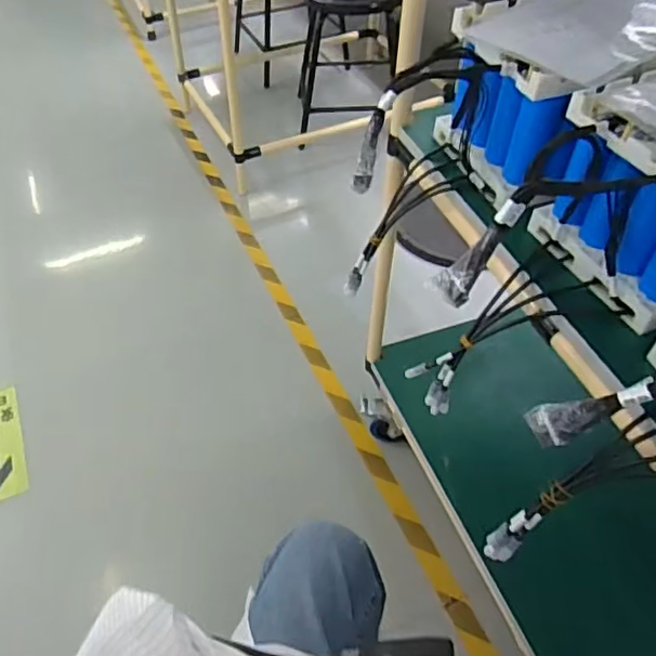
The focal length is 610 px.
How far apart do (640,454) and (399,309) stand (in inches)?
39.31

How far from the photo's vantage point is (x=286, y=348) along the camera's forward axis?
4.526 feet

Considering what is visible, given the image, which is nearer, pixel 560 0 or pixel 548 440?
pixel 548 440

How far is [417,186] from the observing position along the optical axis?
793mm

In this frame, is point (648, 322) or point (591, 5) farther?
point (591, 5)

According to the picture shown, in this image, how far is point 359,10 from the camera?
6.163 ft

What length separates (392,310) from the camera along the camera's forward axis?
5.117 feet

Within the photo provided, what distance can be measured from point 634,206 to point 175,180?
1.633 metres

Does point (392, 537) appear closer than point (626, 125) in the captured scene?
No

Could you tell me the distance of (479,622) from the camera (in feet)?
3.482

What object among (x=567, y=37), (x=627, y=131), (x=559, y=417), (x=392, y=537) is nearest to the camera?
(x=559, y=417)

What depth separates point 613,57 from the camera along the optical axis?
0.650 meters

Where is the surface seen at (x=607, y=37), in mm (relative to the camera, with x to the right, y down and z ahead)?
(290, -305, 666)

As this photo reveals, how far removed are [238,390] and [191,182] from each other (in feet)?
2.897

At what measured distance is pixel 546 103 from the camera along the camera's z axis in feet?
2.096

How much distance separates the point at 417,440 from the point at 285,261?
1.214 m

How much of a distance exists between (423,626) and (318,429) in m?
0.410

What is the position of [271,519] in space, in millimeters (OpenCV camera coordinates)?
(-118, 380, 1202)

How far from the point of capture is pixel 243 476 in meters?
1.238

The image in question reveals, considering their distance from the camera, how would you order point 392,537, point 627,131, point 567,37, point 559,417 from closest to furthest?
point 559,417 < point 627,131 < point 567,37 < point 392,537

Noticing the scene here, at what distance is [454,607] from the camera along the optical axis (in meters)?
1.087

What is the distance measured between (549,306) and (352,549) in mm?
328

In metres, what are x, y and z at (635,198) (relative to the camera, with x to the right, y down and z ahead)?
(0.278, -0.118, 0.582)
